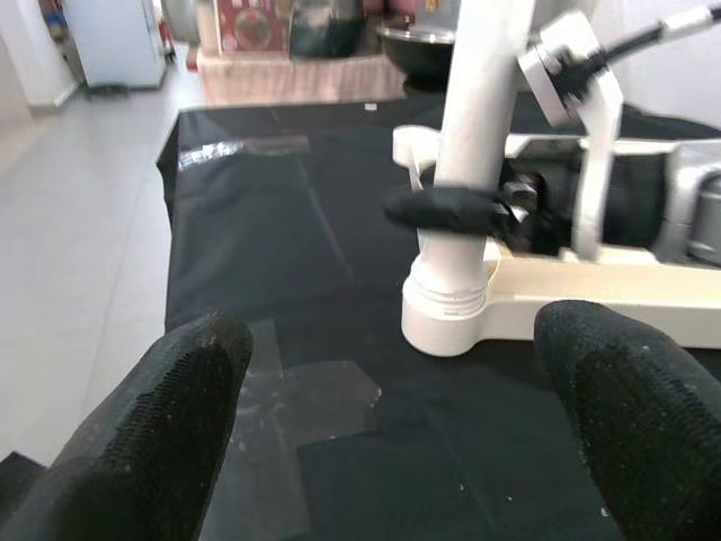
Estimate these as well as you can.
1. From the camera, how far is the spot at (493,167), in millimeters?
260
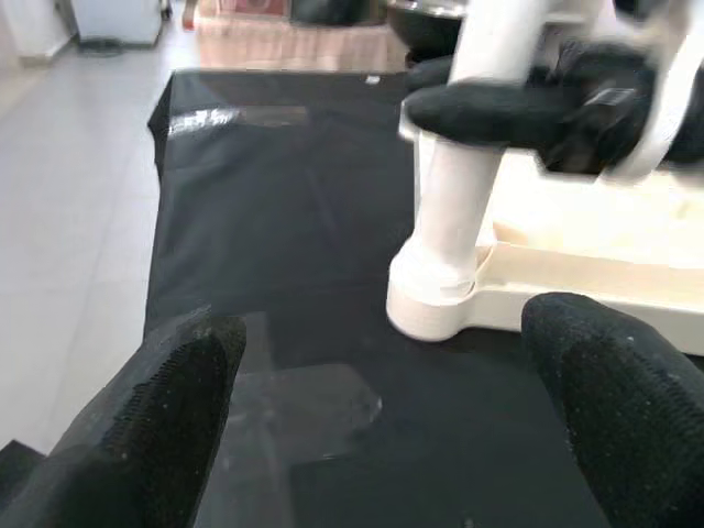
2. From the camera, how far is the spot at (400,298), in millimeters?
295
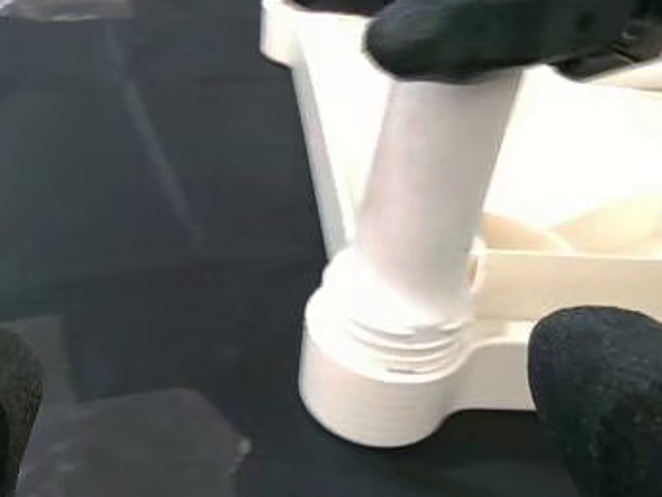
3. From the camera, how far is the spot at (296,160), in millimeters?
457
